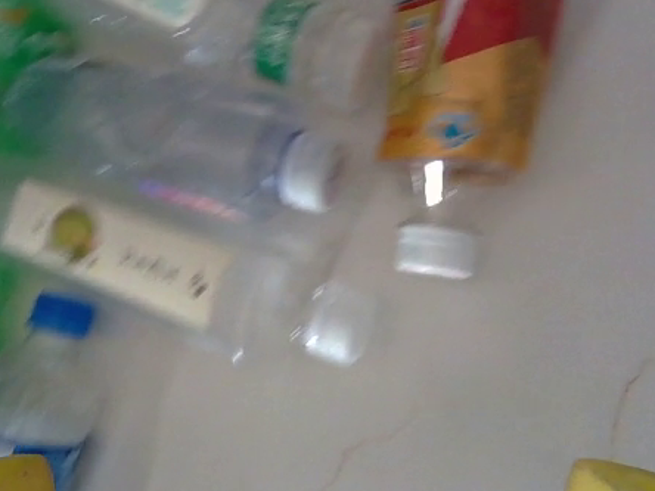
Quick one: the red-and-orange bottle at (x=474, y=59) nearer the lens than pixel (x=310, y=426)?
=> yes
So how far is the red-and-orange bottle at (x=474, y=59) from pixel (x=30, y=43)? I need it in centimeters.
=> 23.9 cm
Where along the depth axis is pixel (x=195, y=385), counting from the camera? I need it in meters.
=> 0.290 m
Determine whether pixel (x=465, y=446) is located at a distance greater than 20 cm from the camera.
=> yes
